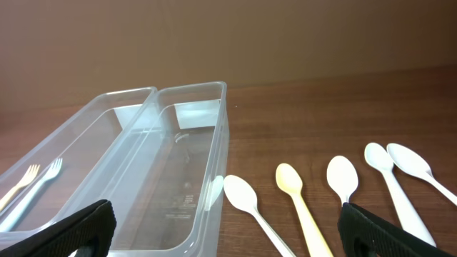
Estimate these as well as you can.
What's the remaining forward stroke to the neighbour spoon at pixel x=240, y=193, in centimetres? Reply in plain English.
Projected onto the approach axis, the distance from the fingertips to the neighbour spoon at pixel x=240, y=193 comes to 18.2 cm.
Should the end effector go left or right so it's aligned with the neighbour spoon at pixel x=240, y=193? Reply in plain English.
To center on the neighbour spoon at pixel x=240, y=193, the arm must translate right.
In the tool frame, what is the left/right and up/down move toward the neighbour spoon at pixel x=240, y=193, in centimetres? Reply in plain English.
To center the neighbour spoon at pixel x=240, y=193 on the tool axis, the gripper moves 1.8 cm right and 14.4 cm down.
